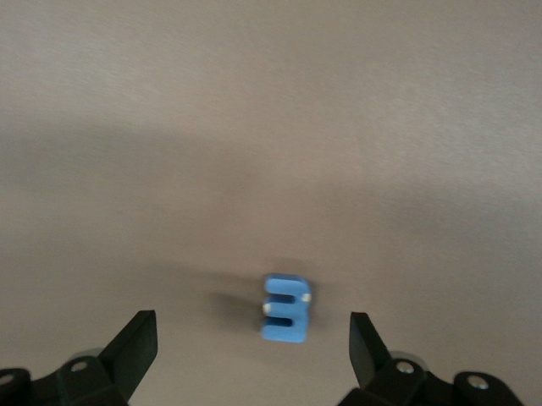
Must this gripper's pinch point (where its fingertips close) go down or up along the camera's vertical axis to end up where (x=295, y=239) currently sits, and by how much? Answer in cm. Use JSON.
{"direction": "up", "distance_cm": 4.5}

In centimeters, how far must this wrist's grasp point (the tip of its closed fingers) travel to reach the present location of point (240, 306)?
2.2

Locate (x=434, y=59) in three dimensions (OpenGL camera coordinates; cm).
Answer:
(7.7, 7.0, -15.5)

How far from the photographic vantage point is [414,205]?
16.9 centimetres

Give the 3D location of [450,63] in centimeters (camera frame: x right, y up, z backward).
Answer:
(8.4, 6.9, -15.5)

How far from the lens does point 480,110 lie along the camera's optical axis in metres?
0.159

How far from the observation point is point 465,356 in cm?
18.4

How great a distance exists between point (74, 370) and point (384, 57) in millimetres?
177

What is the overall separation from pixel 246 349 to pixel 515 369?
153 mm

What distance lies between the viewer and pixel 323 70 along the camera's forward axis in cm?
15.8

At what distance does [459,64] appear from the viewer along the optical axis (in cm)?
15.5

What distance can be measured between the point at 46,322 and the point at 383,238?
0.199 m

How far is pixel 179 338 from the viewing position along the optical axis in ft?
0.620

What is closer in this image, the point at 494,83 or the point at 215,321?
the point at 494,83

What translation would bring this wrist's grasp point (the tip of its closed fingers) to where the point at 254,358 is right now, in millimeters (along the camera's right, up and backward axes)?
(-1, -26, -25)

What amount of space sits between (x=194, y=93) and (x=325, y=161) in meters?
0.074

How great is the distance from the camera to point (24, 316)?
0.190 m

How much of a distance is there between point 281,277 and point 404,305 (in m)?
0.070

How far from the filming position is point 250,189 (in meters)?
0.171

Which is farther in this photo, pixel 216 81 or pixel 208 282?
pixel 208 282

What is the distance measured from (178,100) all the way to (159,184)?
0.146 ft

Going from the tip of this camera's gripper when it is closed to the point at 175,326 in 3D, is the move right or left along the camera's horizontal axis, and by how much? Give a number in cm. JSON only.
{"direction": "left", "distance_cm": 4.6}

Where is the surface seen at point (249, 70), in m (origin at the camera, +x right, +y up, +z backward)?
(-0.012, 0.066, -0.159)

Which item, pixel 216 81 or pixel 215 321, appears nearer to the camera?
pixel 216 81

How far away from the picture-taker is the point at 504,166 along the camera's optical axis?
0.164 metres
